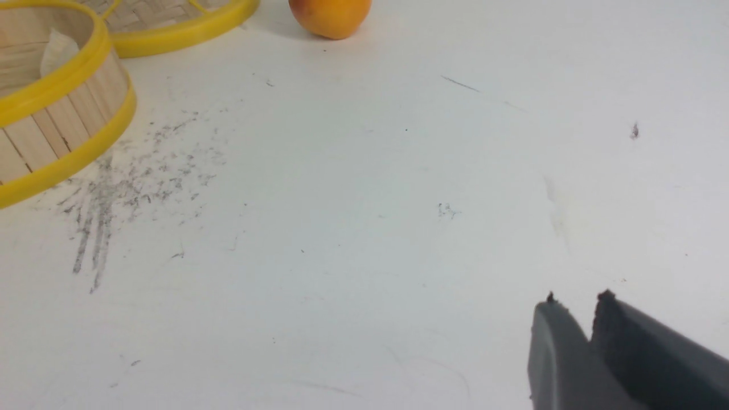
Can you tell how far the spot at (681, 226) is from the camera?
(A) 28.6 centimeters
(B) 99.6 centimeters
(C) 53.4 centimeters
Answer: A
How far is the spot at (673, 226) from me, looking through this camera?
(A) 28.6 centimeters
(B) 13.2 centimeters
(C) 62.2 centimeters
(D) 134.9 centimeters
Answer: A
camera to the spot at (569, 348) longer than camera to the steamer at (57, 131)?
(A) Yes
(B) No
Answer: B
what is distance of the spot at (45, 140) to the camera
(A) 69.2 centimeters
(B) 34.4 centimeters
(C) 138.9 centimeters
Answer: B
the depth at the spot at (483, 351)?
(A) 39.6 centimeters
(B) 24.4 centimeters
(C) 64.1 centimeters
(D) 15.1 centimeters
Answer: B
